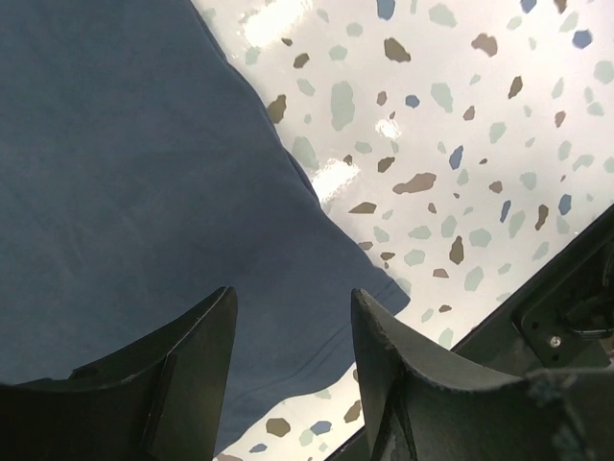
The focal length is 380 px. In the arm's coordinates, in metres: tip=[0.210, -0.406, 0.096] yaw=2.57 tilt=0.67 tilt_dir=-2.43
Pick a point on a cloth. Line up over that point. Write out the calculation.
Cloth: at (145, 192)
Where the gripper would land: (267, 245)
Gap right in the image: about -0.067 m
Gap up in the image: about 0.034 m
Image right, in the arm's axes = (cos(yaw), sin(yaw)) = (cos(2.57), sin(2.57)) = (-0.841, 0.541)
Image up, in the arm's axes = (-sin(yaw), cos(yaw)) = (-0.541, -0.841)
Move = gap right * image right + gap up * image up = -0.067 * (-0.841, 0.541) + 0.034 * (-0.541, -0.841) = (0.038, -0.065) m
Goal = tip + move = (0.210, -0.406) + (0.038, -0.065) = (0.248, -0.471) m
Distance to move = sqrt(0.038^2 + (-0.065)^2) = 0.075 m
Lined up before moving (within 0.02 m)? 0.075 >= 0.02, so no
